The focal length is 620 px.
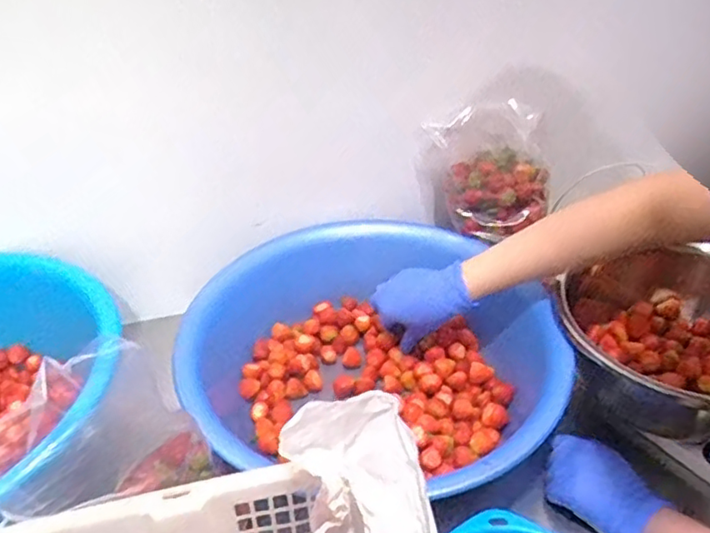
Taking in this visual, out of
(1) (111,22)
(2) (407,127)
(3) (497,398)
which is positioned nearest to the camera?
(3) (497,398)

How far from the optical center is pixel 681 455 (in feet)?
2.182

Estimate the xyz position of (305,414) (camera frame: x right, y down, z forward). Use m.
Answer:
(-0.033, 0.100, 0.418)

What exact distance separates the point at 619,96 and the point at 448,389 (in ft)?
1.188

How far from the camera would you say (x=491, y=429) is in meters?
0.652

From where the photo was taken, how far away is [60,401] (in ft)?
2.350

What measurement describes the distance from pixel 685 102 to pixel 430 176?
0.333m

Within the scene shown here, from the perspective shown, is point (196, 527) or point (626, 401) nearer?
point (196, 527)

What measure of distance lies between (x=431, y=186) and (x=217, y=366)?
0.362 m

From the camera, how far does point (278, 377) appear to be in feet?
2.417

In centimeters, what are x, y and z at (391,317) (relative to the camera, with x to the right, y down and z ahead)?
(4.3, 6.1, 74.1)

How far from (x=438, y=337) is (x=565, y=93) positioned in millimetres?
316

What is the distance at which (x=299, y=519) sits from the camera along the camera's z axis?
1.629 ft

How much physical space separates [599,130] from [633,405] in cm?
30.5

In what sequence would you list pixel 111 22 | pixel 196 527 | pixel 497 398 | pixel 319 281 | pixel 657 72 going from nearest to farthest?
pixel 196 527
pixel 657 72
pixel 497 398
pixel 319 281
pixel 111 22

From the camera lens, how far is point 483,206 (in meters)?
0.773

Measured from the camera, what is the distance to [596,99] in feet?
2.172

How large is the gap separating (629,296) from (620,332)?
10.6cm

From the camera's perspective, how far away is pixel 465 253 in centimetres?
80.9

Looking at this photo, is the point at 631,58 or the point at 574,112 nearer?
the point at 631,58

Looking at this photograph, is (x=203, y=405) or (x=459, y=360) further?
(x=459, y=360)

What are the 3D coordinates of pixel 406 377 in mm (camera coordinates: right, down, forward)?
(61, 132, 733)

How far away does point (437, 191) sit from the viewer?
0.819 metres
